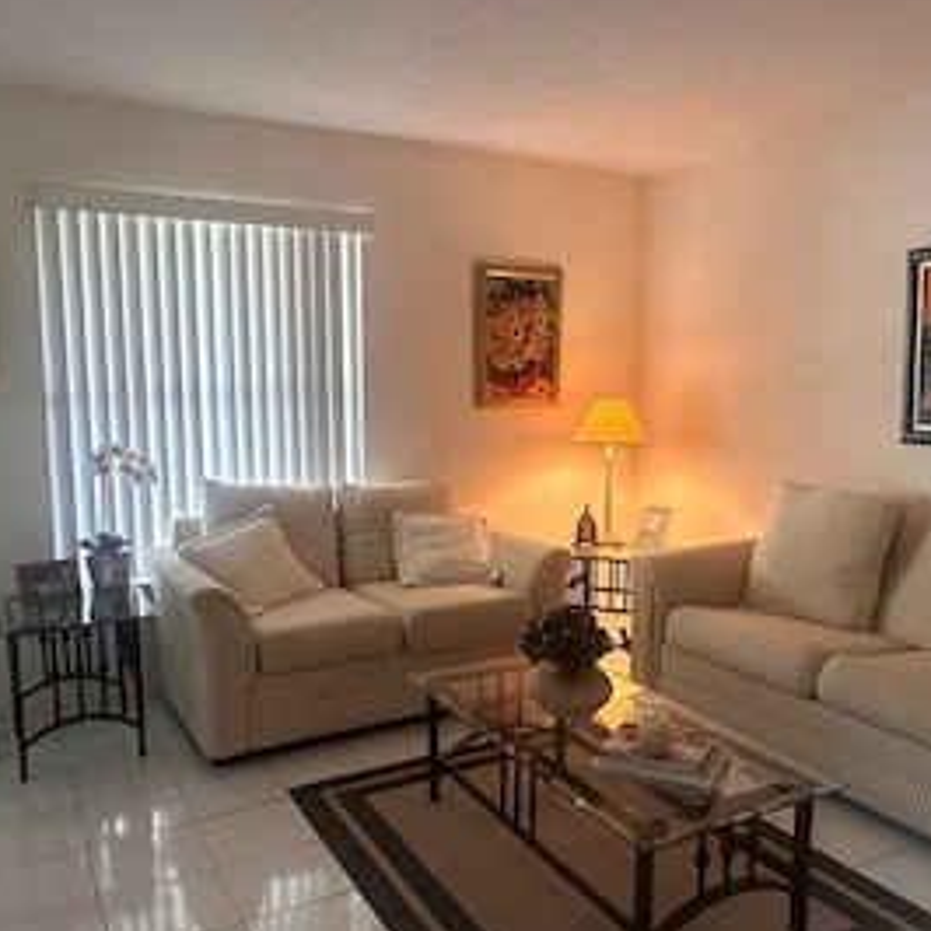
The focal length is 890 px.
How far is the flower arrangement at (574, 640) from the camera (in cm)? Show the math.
Edges: (527, 660), (592, 610)
Real size ≈ 21.7 cm
Size in pixels = √((592 − 527)² + (660 − 610)²) = 82 px
Distance = focal length × real size ÷ size in pixels = 890 × 21.7 ÷ 82 = 235.5 cm
